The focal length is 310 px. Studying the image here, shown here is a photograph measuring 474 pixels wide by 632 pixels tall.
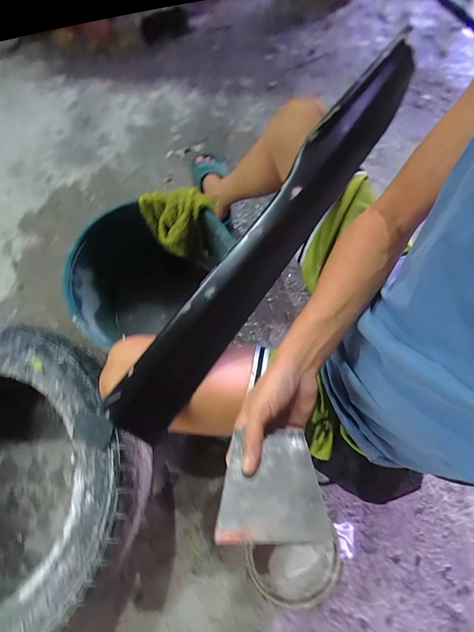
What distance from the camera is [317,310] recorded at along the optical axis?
37.1cm

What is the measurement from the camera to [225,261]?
424 mm

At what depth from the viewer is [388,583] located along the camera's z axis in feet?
2.276

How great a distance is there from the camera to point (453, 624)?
0.673 meters

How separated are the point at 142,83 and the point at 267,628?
1663 millimetres

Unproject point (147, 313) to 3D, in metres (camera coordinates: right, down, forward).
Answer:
(-0.216, -0.006, 0.753)

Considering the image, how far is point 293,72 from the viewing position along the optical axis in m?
1.245

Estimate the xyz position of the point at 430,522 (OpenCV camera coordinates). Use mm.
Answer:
(452, 483, 731)

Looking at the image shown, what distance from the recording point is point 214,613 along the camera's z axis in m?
0.677

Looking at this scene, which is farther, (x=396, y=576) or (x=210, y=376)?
(x=396, y=576)

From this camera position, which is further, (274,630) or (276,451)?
(274,630)

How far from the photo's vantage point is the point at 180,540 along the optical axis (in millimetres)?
714

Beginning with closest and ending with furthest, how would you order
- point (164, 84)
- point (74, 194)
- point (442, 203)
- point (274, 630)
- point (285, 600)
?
point (442, 203) → point (285, 600) → point (274, 630) → point (74, 194) → point (164, 84)

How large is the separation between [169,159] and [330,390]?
3.066 feet

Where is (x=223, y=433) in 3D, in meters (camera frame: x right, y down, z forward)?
(-0.018, 0.163, 0.435)

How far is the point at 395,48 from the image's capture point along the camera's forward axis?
0.538 m

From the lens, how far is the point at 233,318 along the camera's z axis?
0.424 meters

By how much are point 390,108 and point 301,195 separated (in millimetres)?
262

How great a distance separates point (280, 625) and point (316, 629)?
0.078 meters

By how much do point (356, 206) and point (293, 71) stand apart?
107.8 centimetres

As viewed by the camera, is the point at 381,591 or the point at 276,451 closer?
the point at 276,451

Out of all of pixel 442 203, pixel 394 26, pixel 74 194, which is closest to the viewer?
pixel 442 203

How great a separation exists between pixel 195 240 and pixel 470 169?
1.611 feet
